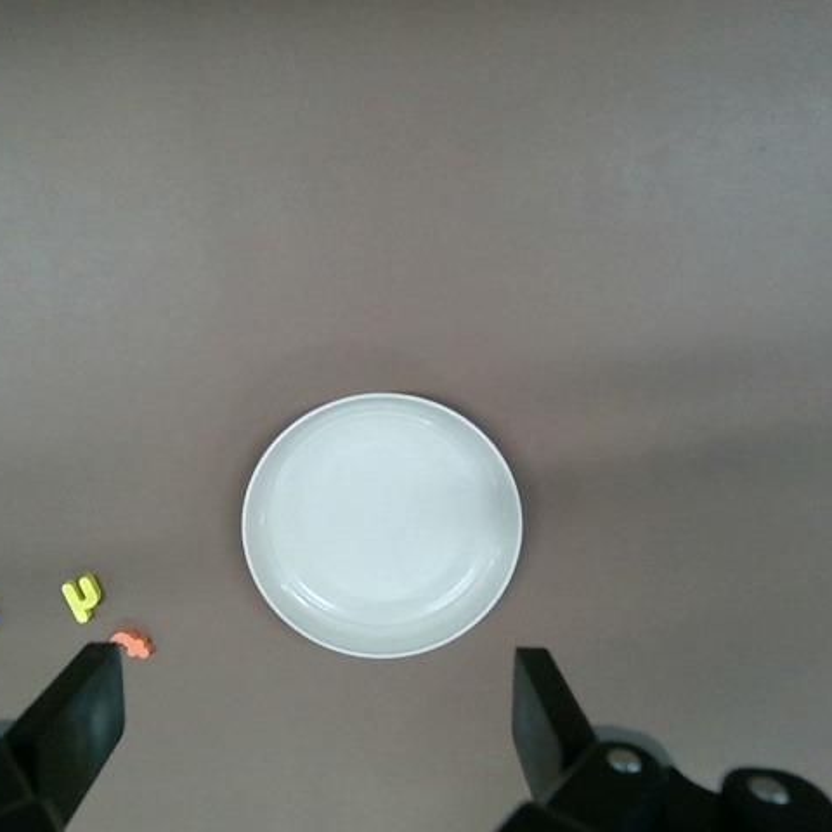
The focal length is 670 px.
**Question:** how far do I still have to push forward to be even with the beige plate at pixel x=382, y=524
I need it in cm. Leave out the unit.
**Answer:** 32.8

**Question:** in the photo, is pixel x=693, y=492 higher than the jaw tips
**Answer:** yes

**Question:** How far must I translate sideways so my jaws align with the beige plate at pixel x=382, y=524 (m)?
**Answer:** right: 0.024

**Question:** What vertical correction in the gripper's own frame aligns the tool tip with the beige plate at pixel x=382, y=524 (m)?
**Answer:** down: 0.056

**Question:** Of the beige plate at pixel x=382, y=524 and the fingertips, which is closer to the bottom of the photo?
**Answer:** the fingertips

